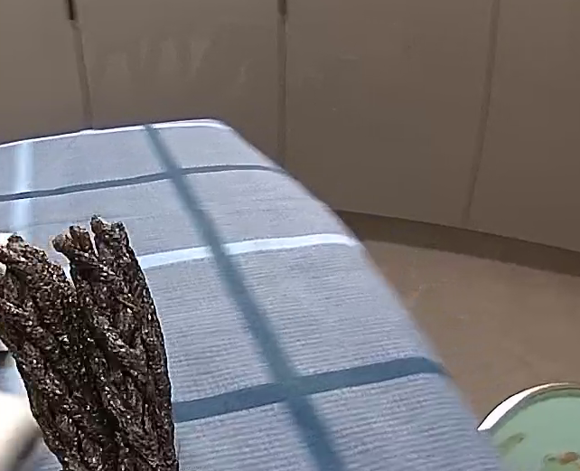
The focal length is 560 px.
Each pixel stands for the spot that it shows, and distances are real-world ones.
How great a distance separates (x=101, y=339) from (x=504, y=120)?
115.9 cm

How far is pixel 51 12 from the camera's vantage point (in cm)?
105.3

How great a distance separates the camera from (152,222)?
0.319m

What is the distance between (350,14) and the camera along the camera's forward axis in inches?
40.91

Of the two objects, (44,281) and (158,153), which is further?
(158,153)

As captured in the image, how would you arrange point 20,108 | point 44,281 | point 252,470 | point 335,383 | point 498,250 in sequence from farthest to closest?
point 498,250 → point 20,108 → point 335,383 → point 252,470 → point 44,281

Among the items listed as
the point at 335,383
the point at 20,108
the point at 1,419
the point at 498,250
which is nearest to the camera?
the point at 1,419

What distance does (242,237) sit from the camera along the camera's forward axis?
0.310 m

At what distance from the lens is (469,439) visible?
19.9 centimetres

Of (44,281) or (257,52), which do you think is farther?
(257,52)

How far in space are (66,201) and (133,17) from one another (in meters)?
0.853

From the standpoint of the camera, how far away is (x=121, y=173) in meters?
0.378

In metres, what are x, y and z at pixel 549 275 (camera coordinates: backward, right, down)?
(-1.271, 0.648, 0.062)

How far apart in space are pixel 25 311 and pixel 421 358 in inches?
7.00

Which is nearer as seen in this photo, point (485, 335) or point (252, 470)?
point (252, 470)

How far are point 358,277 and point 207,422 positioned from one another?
121 millimetres

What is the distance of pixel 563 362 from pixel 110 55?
110.6 centimetres

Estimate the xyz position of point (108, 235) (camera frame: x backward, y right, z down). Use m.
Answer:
(-0.123, -0.041, 0.000)

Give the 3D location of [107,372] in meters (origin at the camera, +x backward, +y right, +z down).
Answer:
(-0.105, -0.036, 0.027)

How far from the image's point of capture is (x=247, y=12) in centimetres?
104.9

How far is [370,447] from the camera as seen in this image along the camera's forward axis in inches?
7.54

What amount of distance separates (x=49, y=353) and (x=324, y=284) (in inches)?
7.36

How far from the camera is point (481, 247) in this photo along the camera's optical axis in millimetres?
1271
